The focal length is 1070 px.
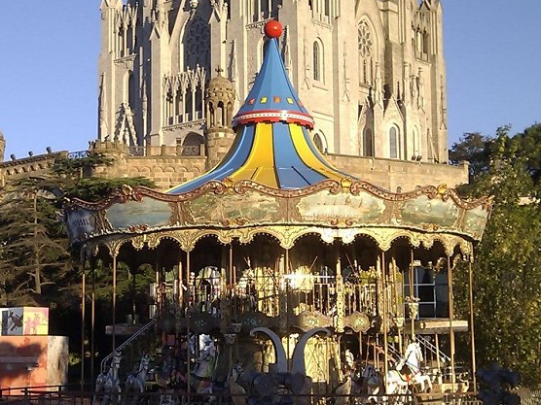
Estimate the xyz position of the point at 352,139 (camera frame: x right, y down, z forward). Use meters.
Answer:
(5.49, -4.23, 71.85)

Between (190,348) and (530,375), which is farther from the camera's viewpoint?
(530,375)

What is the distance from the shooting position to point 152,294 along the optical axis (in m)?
24.1

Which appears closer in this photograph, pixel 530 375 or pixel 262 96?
pixel 262 96

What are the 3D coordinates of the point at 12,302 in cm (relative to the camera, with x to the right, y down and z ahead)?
(-996, 386, 4113)

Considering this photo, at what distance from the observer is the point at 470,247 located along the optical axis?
23231 millimetres

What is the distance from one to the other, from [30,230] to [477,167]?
138ft

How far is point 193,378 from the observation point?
21.9m

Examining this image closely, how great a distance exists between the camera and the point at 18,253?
42656 mm

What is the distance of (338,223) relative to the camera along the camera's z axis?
68.7 ft

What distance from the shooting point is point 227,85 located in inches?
2005

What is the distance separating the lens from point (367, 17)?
254 ft

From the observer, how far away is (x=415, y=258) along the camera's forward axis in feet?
87.5

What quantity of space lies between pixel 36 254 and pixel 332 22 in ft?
119

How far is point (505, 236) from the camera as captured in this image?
31.3 m

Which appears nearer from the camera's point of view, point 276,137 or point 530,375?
point 276,137

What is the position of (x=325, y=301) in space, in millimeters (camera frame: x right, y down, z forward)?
(1163, 2100, 22743)

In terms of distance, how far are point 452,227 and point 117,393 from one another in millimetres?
7742

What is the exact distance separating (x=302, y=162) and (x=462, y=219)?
3633mm

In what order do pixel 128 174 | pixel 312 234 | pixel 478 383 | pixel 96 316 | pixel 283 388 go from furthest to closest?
pixel 128 174, pixel 96 316, pixel 478 383, pixel 312 234, pixel 283 388

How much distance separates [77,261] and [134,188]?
2088cm

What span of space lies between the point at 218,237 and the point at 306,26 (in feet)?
165

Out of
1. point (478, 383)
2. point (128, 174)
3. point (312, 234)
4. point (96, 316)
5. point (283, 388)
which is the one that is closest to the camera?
point (283, 388)
